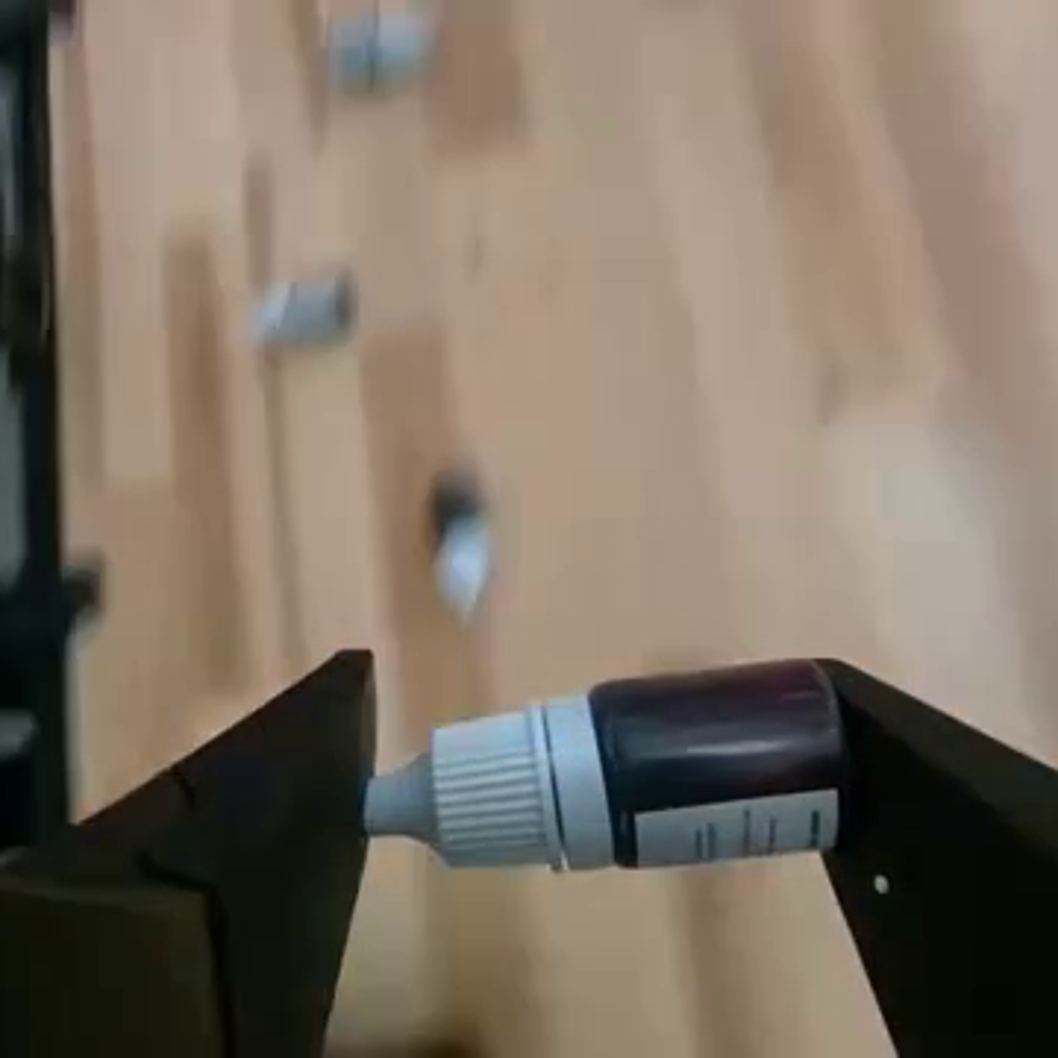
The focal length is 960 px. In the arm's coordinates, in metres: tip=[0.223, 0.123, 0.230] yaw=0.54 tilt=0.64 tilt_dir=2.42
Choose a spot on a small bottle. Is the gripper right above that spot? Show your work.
Small bottle: pixel (665, 768)
Going straight down, the gripper lands at: (596, 697)
Gap right in the picture ≈ 0.009 m
Gap up in the picture ≈ -0.008 m
Picture right, in the arm's axes = (cos(yaw), sin(yaw)) = (cos(0.54), sin(0.54)) = (0.858, 0.514)
Picture up, in the arm's axes = (-sin(yaw), cos(yaw)) = (-0.514, 0.858)
Move = gap right · picture right + gap up · picture up = 0.009 · (0.858, 0.514) + (-0.008) · (-0.514, 0.858) = (0.012, -0.002) m
Goal = tip + move = (0.223, 0.123) + (0.012, -0.002) = (0.235, 0.121) m
Distance to move = √(0.012² + (-0.002)²) = 0.012 m
Lined up (within 0.02 m)? 0.012 < 0.02, so yes
